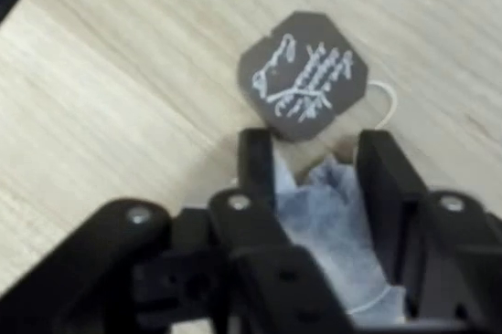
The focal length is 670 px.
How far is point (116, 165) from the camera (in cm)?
17.1
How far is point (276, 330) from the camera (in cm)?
8.6
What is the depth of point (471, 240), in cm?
11.6
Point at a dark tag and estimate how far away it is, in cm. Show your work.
Pixel: (304, 69)
Edge pixels: (258, 111), (347, 40)
Apparent size = √((347 − 258)² + (111 − 40)²) = 114 px
Real size ≈ 2.8 cm
Distance from the camera = focal length × real size ÷ apparent size = 670 × 2.8 ÷ 114 = 16.5 cm
